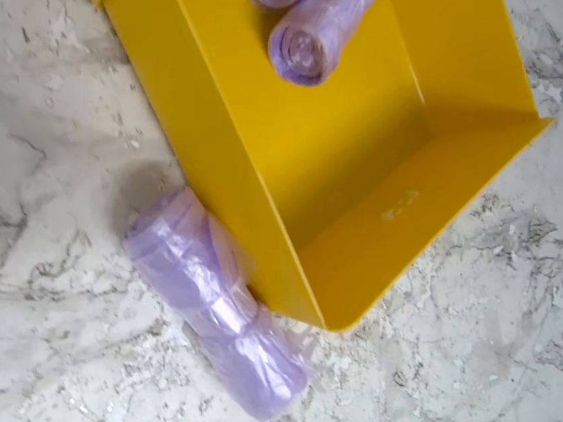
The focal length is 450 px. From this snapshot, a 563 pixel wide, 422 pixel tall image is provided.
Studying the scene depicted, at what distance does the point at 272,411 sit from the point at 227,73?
153 mm

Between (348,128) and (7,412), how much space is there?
0.225 meters

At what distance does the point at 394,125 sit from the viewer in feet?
0.996

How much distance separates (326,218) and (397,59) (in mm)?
109

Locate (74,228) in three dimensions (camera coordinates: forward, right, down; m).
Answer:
(0.183, -0.091, 0.008)

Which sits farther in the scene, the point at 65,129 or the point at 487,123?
the point at 487,123

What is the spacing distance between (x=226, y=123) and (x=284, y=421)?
0.162m

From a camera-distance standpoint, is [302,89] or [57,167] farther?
[302,89]

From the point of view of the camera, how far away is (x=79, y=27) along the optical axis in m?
0.186

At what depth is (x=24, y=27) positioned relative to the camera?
0.560 feet

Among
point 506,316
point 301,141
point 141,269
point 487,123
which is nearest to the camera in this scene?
point 141,269

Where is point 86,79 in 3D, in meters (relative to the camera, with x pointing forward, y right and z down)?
(0.188, -0.088, -0.056)

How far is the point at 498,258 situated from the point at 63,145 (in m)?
0.315

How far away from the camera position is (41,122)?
17.5cm

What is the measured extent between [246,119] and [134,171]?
0.065 meters

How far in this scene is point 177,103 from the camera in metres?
0.184

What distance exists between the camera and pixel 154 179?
209 millimetres

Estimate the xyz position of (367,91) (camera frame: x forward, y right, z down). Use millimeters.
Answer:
(290, 46, -66)

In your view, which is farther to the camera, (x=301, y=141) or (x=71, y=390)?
(x=301, y=141)

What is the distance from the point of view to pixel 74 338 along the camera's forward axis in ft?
0.599

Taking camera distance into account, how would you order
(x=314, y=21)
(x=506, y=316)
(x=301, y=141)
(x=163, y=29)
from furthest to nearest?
1. (x=506, y=316)
2. (x=301, y=141)
3. (x=314, y=21)
4. (x=163, y=29)

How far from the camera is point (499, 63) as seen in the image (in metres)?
0.282

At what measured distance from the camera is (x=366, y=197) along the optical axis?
0.922 ft
